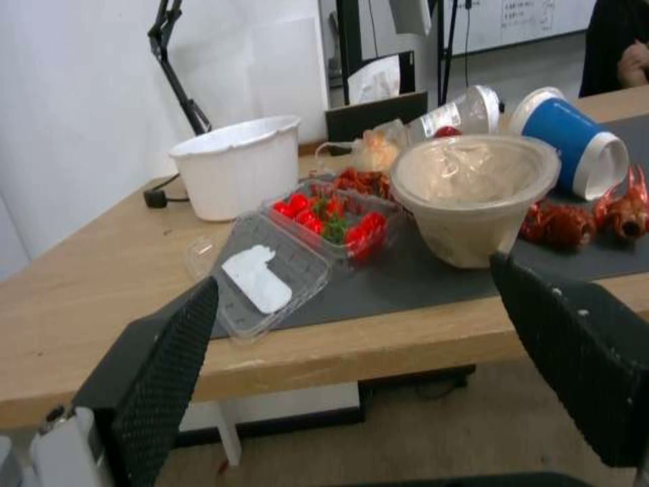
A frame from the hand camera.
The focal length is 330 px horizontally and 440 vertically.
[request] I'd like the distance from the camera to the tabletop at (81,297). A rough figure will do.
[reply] ~39 cm.
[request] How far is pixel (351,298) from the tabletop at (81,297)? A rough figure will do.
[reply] ~33 cm.
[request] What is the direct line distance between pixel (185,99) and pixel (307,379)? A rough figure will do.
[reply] ~62 cm.
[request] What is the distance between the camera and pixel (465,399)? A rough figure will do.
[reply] ~113 cm.
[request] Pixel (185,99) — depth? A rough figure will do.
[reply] ~70 cm.
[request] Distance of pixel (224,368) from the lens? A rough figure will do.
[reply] ~25 cm.
